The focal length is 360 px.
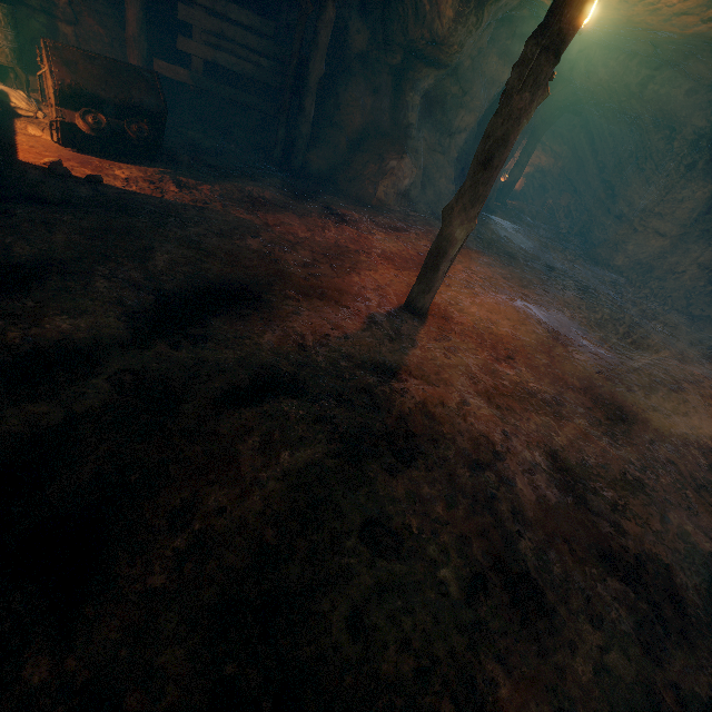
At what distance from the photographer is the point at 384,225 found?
795cm

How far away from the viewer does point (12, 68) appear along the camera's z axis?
254 inches

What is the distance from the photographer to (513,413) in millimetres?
4016

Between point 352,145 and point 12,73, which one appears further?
point 352,145

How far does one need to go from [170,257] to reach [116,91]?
3560 mm

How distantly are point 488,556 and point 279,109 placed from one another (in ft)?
30.1

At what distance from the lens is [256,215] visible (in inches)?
232

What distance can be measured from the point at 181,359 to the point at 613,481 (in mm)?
4292

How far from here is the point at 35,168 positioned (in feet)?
15.5

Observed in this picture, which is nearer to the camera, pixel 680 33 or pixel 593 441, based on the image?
pixel 593 441

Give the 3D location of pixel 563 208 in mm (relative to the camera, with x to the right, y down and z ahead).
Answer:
(11083, -7874, 19016)

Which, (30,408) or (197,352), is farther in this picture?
(197,352)

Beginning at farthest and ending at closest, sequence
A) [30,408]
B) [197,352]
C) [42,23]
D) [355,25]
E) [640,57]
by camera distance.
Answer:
1. [640,57]
2. [355,25]
3. [42,23]
4. [197,352]
5. [30,408]

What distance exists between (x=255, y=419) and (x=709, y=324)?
48.8ft

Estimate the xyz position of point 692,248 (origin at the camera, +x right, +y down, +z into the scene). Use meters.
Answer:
(10.83, -3.46, 11.46)

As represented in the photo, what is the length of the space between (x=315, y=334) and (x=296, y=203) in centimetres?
432

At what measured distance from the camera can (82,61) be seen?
528 centimetres

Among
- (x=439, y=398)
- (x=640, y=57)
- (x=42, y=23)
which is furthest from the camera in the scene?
(x=640, y=57)

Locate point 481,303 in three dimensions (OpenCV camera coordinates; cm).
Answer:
(215, -91, 611)

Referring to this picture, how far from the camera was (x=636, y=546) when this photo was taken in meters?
3.08

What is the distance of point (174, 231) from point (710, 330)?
14467 mm

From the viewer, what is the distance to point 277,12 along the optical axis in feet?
26.9

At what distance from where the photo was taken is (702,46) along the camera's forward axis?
25.9 ft
